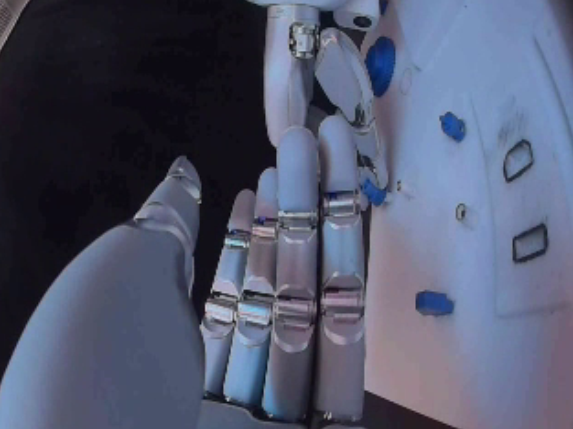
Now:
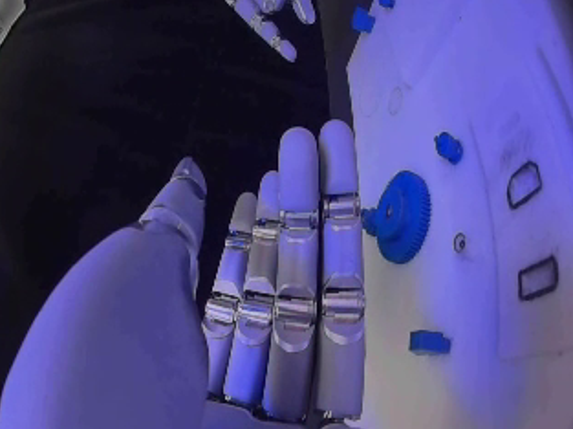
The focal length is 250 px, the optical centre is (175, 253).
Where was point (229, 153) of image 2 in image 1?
[243, 130]
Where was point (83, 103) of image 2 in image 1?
[97, 84]
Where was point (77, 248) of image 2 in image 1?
[95, 226]
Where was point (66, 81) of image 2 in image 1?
[79, 63]
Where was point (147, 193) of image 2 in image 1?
[163, 170]
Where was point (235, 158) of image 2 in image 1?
[249, 135]
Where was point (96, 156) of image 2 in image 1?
[111, 136]
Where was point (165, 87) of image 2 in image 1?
[179, 66]
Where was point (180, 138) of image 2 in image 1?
[195, 116]
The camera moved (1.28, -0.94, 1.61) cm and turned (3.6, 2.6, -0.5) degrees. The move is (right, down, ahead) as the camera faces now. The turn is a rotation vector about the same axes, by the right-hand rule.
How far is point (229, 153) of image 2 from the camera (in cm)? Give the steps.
In image 1: (243, 130)
Lens distortion: too large to triangulate
Depth ≈ 62.2 cm
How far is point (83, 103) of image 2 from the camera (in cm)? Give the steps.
In image 1: (97, 84)
Lens distortion: too large to triangulate
Depth ≈ 72.3 cm
